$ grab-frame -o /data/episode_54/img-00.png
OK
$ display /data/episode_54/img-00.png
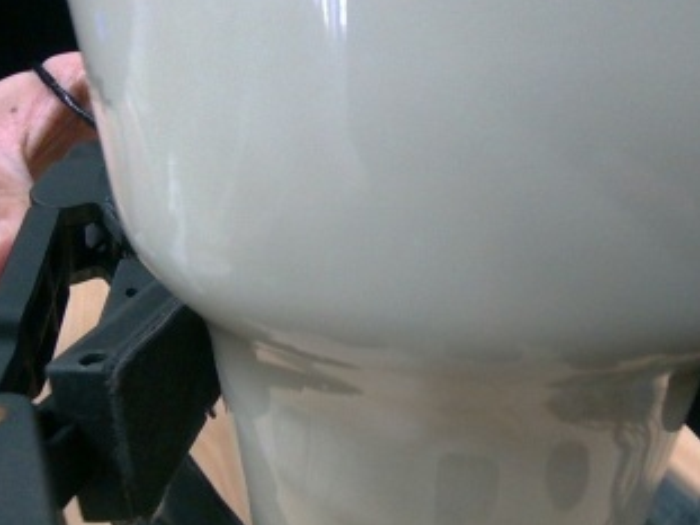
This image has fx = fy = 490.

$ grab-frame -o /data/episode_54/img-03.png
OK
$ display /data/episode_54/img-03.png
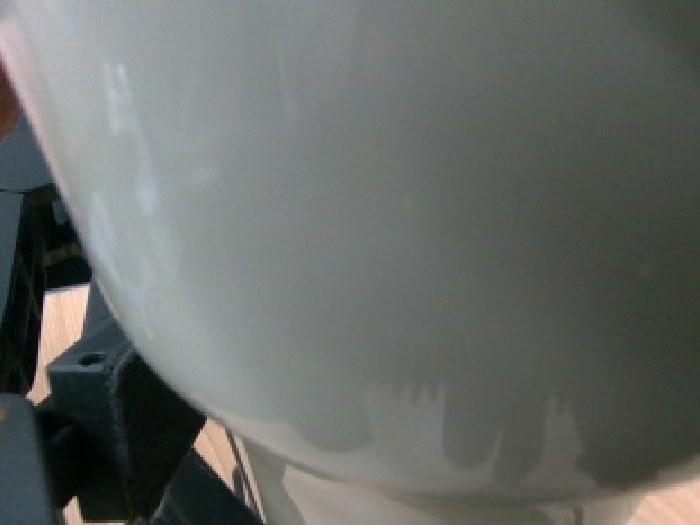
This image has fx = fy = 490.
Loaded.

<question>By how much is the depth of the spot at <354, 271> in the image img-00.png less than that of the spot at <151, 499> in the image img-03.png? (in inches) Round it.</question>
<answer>1 inch</answer>
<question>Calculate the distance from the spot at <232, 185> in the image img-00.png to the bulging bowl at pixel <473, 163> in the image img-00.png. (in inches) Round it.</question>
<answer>1 inch</answer>
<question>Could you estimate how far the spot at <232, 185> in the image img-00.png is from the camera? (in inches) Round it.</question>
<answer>2 inches</answer>
